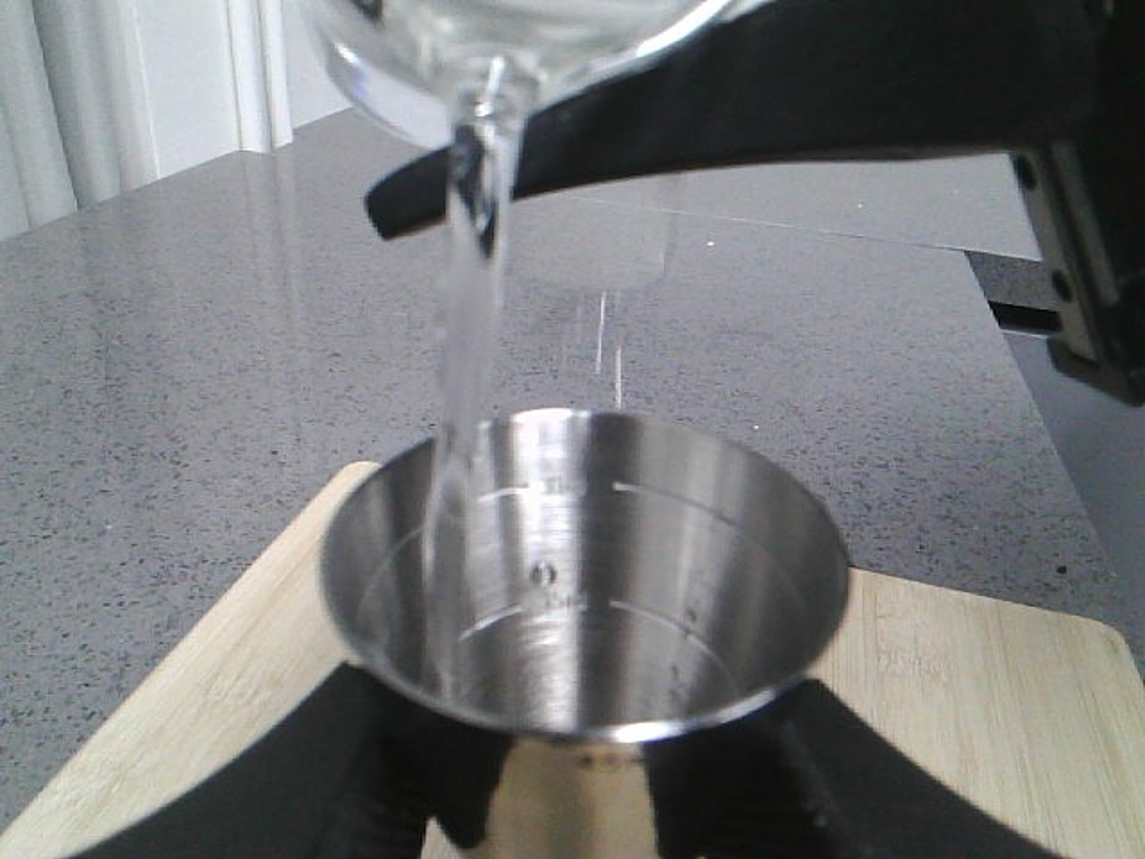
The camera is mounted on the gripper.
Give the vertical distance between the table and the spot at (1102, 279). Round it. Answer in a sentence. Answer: Measured up from the table, the spot at (1102, 279) is at 18 centimetres.
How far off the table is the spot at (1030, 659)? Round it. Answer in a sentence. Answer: Relative to the table, the height of the spot at (1030, 659) is 2 centimetres.
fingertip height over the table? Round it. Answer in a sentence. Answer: The fingertips are 13 centimetres off the table.
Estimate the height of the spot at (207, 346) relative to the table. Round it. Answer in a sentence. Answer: Measured up from the table, the spot at (207, 346) is at 0 centimetres.
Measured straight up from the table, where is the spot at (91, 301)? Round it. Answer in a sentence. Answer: Relative to the table, the height of the spot at (91, 301) is 0 centimetres.
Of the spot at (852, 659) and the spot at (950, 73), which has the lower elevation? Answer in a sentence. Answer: Of the spot at (852, 659) and the spot at (950, 73), the spot at (852, 659) is lower.
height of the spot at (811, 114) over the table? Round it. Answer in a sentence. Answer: The spot at (811, 114) is 20 centimetres above the table.
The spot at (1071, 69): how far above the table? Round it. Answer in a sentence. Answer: Measured up from the table, the spot at (1071, 69) is at 20 centimetres.
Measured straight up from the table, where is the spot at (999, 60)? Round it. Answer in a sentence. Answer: The spot at (999, 60) is 20 centimetres above the table.
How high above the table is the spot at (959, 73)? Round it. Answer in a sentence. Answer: The spot at (959, 73) is 20 centimetres above the table.
